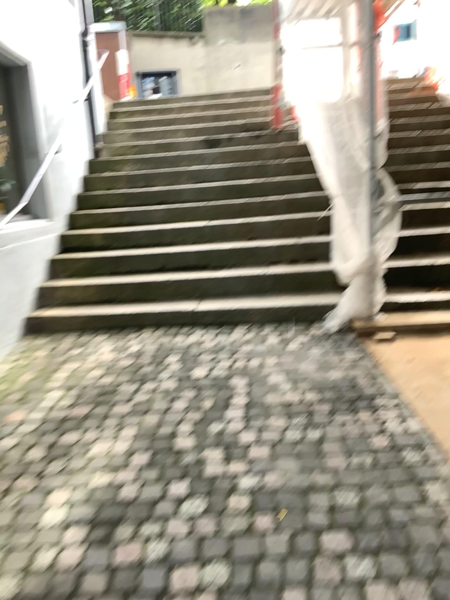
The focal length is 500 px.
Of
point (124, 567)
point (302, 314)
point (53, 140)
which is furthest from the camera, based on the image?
point (53, 140)

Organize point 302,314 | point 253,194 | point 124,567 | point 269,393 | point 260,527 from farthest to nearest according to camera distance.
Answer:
point 253,194 → point 302,314 → point 269,393 → point 260,527 → point 124,567

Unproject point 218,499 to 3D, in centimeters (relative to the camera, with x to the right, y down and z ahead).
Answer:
(-2, 79, 192)

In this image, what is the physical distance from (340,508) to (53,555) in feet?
3.36

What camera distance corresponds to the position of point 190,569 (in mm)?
1638

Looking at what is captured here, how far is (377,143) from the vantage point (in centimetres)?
312

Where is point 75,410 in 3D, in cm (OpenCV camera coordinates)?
(-77, 60, 258)

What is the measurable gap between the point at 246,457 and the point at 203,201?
318 cm

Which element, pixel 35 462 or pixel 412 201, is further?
pixel 412 201

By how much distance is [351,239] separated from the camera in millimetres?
3301

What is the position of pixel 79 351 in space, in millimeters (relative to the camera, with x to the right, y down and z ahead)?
(-937, 378, 3248)

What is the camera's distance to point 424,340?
117 inches

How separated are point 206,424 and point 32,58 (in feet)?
11.3

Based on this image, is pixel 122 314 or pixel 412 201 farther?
pixel 412 201

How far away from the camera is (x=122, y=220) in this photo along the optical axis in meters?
4.66

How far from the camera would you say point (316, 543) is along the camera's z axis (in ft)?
5.53

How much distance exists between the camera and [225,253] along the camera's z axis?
4.18 meters

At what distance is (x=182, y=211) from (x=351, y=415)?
294cm

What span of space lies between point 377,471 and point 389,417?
374 millimetres

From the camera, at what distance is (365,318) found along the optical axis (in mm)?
3244

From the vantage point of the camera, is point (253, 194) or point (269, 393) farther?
point (253, 194)

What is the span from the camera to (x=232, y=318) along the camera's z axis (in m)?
3.55

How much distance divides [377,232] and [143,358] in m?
1.75
